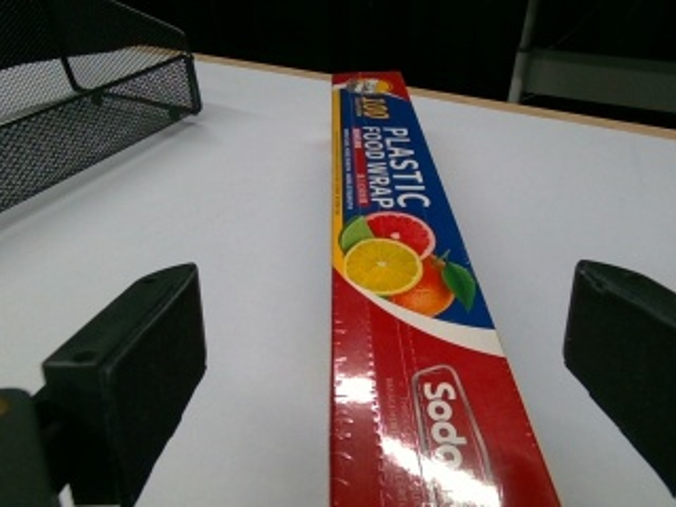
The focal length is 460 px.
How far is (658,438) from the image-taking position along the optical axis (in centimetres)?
7.2

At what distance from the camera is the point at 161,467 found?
6.73 inches

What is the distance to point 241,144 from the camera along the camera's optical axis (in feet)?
1.26

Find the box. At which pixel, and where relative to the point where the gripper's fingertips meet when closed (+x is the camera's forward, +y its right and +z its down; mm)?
[404, 317], offset (35, 11, 14)

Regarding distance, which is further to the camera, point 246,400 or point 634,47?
point 634,47

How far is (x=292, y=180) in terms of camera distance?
1.103ft

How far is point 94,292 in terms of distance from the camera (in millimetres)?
248

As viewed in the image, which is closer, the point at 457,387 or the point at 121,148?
the point at 457,387

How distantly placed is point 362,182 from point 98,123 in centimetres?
22.5

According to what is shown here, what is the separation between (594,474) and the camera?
0.17 meters

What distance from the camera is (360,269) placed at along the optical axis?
16.6 centimetres

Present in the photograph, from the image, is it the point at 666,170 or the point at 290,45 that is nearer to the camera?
the point at 666,170

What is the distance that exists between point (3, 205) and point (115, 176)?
7.5cm

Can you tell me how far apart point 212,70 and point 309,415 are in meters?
0.47

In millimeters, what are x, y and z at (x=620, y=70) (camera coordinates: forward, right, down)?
(1444, 903, -585)

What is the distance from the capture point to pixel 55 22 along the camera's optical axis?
16.84 inches

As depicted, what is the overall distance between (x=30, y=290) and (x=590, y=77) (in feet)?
5.59

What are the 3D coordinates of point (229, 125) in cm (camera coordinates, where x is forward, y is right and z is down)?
(41.5, -9.8, -11.5)
